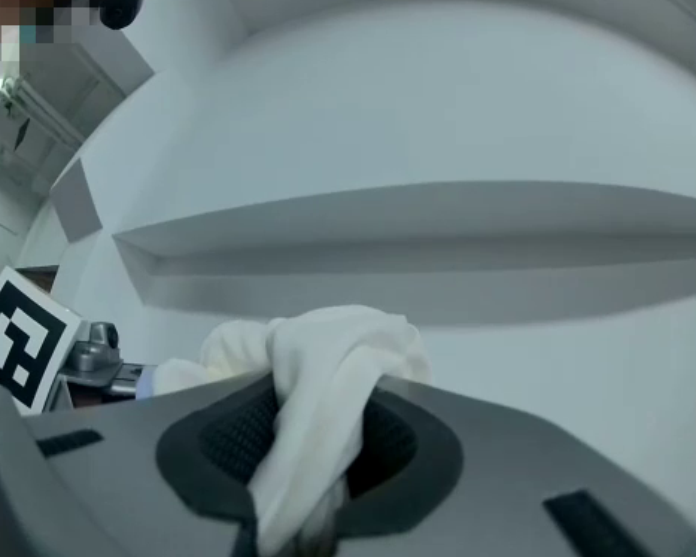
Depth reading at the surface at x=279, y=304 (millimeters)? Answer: 409mm
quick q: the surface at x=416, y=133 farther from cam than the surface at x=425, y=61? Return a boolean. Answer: false
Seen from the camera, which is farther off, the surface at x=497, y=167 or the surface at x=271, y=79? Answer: the surface at x=271, y=79
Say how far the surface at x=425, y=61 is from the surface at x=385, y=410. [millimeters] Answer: 614mm
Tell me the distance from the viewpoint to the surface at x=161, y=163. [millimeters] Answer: 435mm
